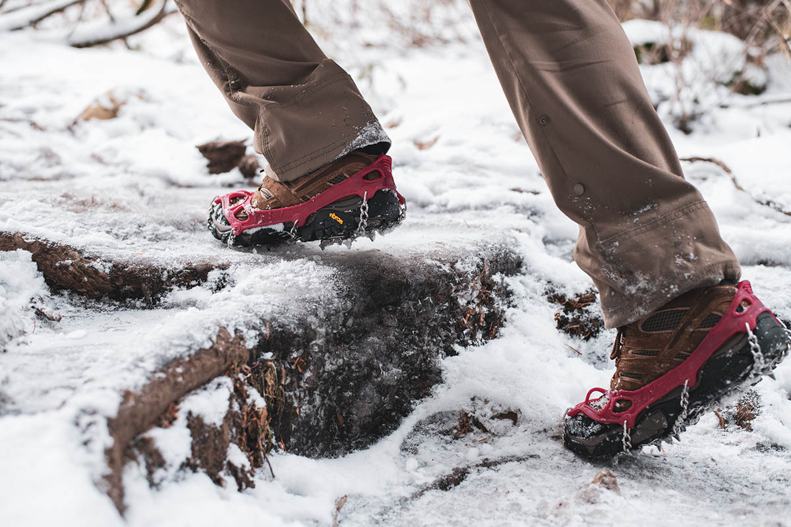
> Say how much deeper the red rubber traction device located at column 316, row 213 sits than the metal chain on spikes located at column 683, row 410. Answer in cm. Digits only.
20.3
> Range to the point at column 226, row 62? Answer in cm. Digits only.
118.1
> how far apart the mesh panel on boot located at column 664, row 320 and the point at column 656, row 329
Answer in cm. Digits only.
1.6
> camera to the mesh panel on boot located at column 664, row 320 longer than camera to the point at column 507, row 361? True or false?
false
